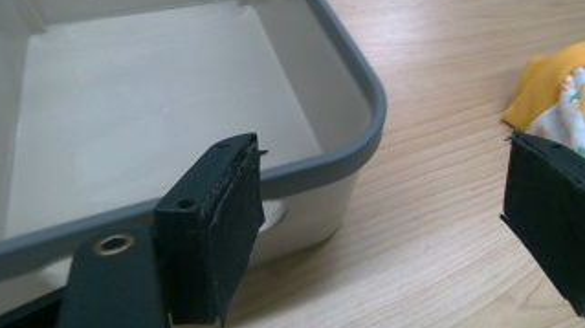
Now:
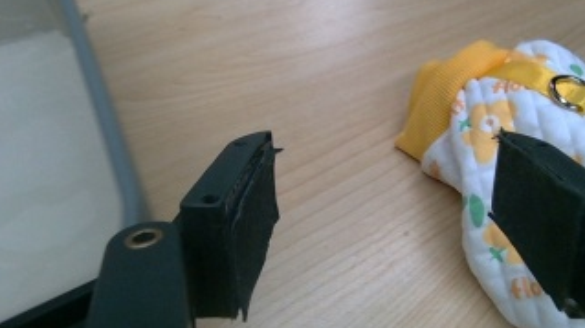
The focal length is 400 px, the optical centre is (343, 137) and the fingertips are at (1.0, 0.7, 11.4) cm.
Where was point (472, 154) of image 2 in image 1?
[581, 117]
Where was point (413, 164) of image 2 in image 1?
[517, 133]
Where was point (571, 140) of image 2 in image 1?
out of view
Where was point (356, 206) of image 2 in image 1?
[471, 156]
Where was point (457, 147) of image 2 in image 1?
[567, 113]
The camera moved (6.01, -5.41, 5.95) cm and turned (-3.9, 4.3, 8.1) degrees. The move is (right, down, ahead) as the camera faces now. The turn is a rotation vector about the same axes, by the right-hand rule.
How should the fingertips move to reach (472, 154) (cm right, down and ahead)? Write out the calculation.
Match in image 1: (581, 117)
Lens distortion: small
With the camera's turn undone = (581, 117) rotated by (3.9, -4.3, -8.1) degrees = (537, 61)
Shift in y = 61 − 154 = -93 px
Pixels from centre = 61 − 137 = -76 px
Depth = (focal length × move down − pixels from centre × move ahead) ÷ shift = (400 × (-5.41) − (-76) × 5.95) ÷ (-93) = (-2164 − (-452.2)) ÷ (-93) = -1711.8 ÷ (-93) = 18.4 cm
Right of the camera = (x − centre x) × depth ÷ focal length = (472 − 343) × 18.4 ÷ 400 = 5.9 cm
Down from the camera = (y − centre y) × depth ÷ focal length = (154 − 137) × 18.4 ÷ 400 = 0.8 cm
Offset = (right, down, depth) − fingertips = (5.9, 0.8, 18.4) − (1.0, 0.7, 11.4) = (4.9, 0.1, 7.0) cm
Between the fingers? no
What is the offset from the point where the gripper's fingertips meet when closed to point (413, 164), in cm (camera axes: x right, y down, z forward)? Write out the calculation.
Match in image 1: (517, 133)
Lens distortion: small
With the camera's turn undone = (517, 133) rotated by (3.9, -4.3, -8.1) degrees = (479, 84)
Shift in y = 84 − 164 = -80 px
Pixels from centre = 84 − 137 = -53 px
Depth = (focal length × move down − pixels from centre × move ahead) ÷ shift = (400 × (-5.41) − (-53) × 5.95) ÷ (-80) = (-2164 − (-315.35)) ÷ (-80) = -1848.65 ÷ (-80) = 23.1 cm
Right of the camera = (x − centre x) × depth ÷ focal length = (413 − 343) × 23.1 ÷ 400 = 4.0 cm
Down from the camera = (y − centre y) × depth ÷ focal length = (164 − 137) × 23.1 ÷ 400 = 1.6 cm
Offset = (right, down, depth) − fingertips = (4.0, 1.6, 23.1) − (1.0, 0.7, 11.4) = (3.0, 0.9, 11.7) cm
Between the fingers? no
